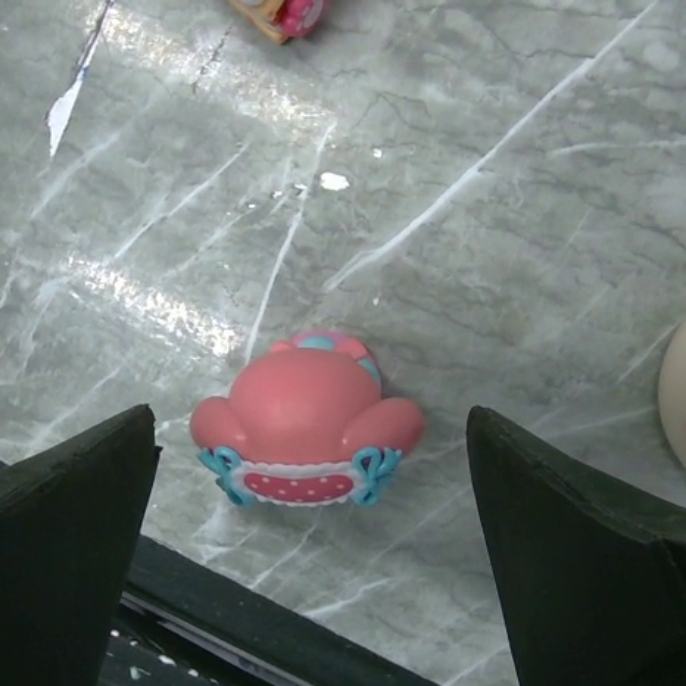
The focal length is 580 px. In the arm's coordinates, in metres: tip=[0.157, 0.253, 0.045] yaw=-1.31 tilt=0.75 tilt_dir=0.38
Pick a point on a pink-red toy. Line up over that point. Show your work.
Pink-red toy: pixel (305, 433)
Spot straight below the gripper: (310, 421)
Error right in the image ≈ 0.001 m
Error up in the image ≈ 0.002 m
Image right, in the arm's axes = (cos(yaw), sin(yaw)) = (cos(-1.31), sin(-1.31)) = (0.258, -0.966)
Image up, in the arm's axes = (-sin(yaw), cos(yaw)) = (0.966, 0.258)
Move = error right × image right + error up × image up = 0.001 × (0.258, -0.966) + 0.002 × (0.966, 0.258) = (0.002, 0.000) m
Goal = tip + move = (0.157, 0.253) + (0.002, 0.000) = (0.159, 0.253) m
Distance to move = √(0.002² + 0.000²) = 0.002 m
Lined up before moving (within 0.02 m)? 0.002 < 0.02, so yes
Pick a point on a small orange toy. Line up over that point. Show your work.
Small orange toy: pixel (298, 25)
Spot straight below the gripper: (310, 421)
Error right in the image ≈ -0.006 m
Error up in the image ≈ 0.104 m
Image right, in the arm's axes = (cos(yaw), sin(yaw)) = (cos(-1.31), sin(-1.31)) = (0.258, -0.966)
Image up, in the arm's axes = (-sin(yaw), cos(yaw)) = (0.966, 0.258)
Move = error right × image right + error up × image up = -0.006 × (0.258, -0.966) + 0.104 × (0.966, 0.258) = (0.099, 0.033) m
Goal = tip + move = (0.157, 0.253) + (0.099, 0.033) = (0.256, 0.286) m
Distance to move = √(0.099² + 0.033²) = 0.104 m
Lined up before moving (within 0.02 m)? 0.104 ≥ 0.02, so no
